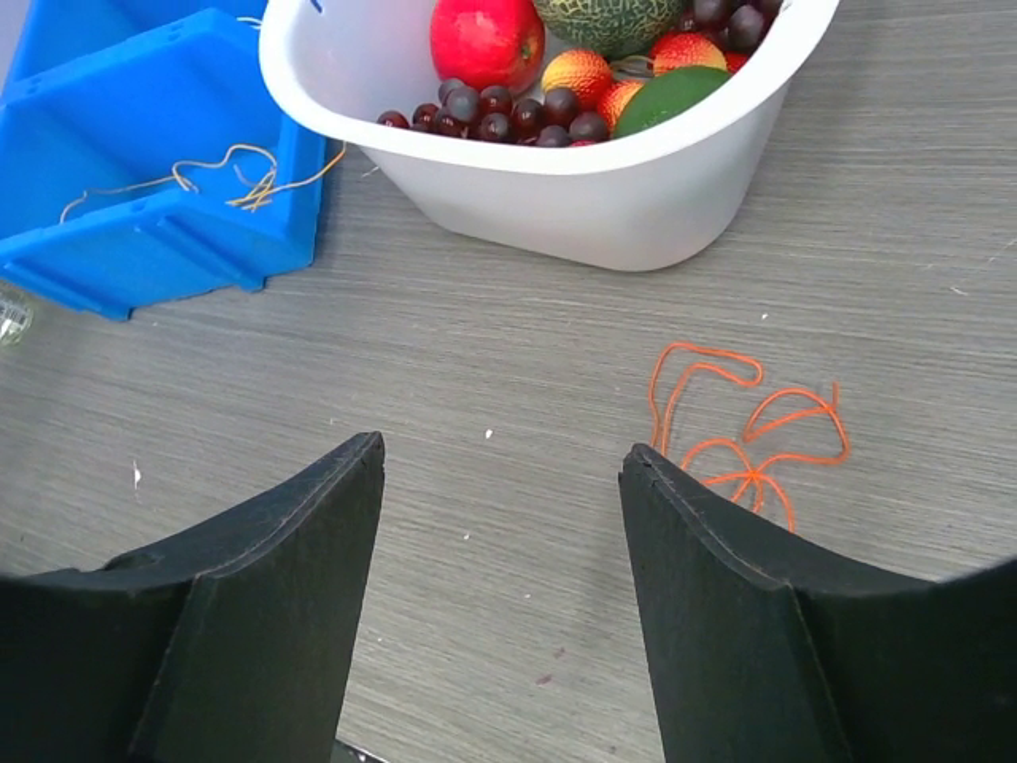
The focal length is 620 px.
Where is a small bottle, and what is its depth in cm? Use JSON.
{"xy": [16, 310], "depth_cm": 54.1}
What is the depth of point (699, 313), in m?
0.36
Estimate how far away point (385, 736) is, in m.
0.34
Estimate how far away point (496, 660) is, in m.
0.33
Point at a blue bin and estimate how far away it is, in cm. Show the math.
Location: (175, 94)
Edges: (124, 39), (182, 295)
Apparent size = sqrt((182 - 124)**2 + (295 - 39)**2) = 262 px
Physical size ~ 18.4 cm
Depth = focal length * physical size / apparent size = 620 * 18.4 / 262 = 43.5 cm
